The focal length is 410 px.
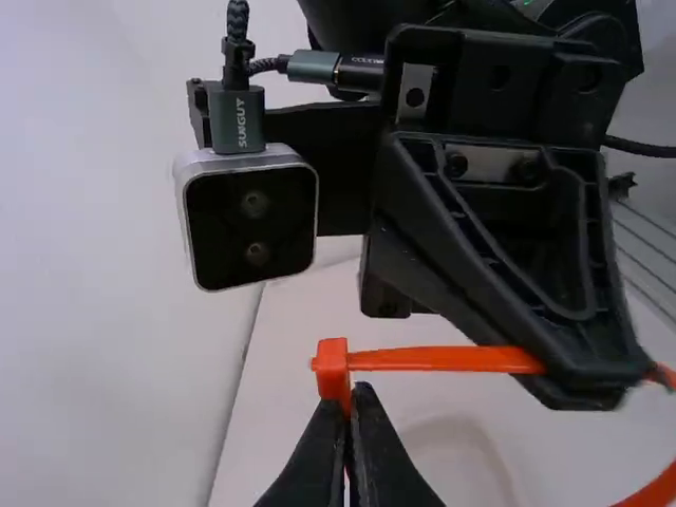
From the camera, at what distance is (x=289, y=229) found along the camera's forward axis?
139 mm

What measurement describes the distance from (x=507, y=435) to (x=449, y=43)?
19.70 inches

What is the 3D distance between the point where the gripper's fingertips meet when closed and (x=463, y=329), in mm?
32

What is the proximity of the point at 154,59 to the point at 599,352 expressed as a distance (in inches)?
35.09

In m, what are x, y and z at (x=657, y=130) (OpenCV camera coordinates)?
(0.623, -0.255, 0.819)

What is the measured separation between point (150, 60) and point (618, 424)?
932 mm

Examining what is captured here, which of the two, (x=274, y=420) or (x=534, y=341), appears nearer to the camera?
(x=534, y=341)

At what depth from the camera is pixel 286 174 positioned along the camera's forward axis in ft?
0.42

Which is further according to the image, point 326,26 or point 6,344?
point 6,344

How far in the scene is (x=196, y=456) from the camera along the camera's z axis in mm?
593

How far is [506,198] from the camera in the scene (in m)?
0.12

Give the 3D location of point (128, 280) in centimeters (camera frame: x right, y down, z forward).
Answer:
(-30.6, 3.2, 57.4)

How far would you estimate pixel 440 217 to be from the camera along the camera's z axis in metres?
0.10

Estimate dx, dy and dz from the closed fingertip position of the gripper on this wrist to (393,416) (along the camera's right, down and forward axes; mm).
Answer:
(65, 190, 485)

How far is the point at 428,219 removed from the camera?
0.10 meters

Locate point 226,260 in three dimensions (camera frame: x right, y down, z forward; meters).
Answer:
(-0.039, 0.001, 0.134)

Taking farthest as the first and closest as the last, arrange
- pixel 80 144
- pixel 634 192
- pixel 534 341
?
pixel 634 192
pixel 80 144
pixel 534 341

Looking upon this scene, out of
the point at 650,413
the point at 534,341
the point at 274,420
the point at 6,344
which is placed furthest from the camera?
the point at 274,420

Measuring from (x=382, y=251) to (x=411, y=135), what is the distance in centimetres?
3.5

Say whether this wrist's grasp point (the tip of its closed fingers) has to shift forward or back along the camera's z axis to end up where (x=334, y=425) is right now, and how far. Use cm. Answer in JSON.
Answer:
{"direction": "back", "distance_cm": 2.3}

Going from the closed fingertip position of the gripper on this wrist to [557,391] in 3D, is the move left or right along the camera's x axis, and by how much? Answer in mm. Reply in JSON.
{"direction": "right", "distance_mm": 38}

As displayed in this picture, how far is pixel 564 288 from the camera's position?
97 mm

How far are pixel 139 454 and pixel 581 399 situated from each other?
1.826 ft

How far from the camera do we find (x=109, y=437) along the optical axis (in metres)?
0.46

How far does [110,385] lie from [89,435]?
0.205 ft

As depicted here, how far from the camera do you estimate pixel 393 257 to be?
122mm

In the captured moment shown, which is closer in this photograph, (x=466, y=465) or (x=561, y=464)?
(x=561, y=464)
